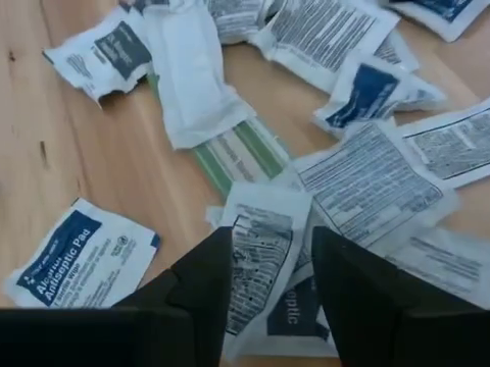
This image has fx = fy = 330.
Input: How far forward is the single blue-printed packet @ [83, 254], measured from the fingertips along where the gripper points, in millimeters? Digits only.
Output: 19
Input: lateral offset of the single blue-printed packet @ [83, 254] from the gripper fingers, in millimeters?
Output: 75 to the left
